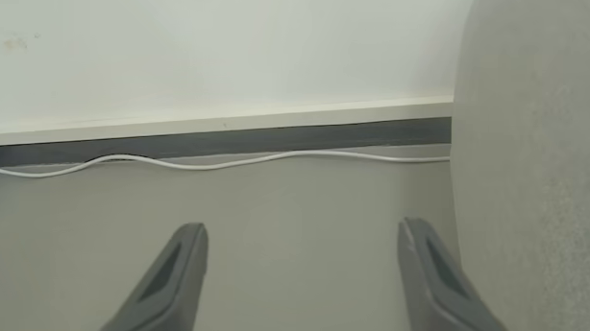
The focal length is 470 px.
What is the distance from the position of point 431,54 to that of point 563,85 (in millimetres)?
409

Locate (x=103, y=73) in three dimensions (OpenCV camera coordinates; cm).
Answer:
(-27.6, -13.2, 67.7)

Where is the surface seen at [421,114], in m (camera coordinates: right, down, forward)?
(0.169, -0.070, 0.649)

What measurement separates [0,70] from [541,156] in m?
0.747

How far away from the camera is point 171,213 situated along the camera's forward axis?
0.668 m

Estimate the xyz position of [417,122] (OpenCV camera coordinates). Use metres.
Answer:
(0.168, -0.061, 0.667)

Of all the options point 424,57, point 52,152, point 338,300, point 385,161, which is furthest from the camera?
point 52,152

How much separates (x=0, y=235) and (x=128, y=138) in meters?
0.239

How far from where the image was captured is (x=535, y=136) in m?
0.215

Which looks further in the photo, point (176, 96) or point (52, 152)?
point (52, 152)

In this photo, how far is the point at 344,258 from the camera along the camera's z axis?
1.839ft

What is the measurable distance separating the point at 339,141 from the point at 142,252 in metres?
0.317

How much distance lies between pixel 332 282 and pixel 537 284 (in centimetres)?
36.0

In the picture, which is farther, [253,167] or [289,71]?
[253,167]

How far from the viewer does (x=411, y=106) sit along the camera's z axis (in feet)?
2.122

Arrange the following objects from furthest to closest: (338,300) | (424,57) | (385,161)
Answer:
(385,161) > (424,57) > (338,300)

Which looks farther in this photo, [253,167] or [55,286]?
[253,167]

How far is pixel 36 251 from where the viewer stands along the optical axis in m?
0.656

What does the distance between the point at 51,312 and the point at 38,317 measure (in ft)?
0.055

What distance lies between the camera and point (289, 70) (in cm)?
63.7

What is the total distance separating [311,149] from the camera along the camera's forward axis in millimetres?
713

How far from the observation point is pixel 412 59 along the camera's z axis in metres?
0.603

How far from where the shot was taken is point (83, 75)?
684 mm
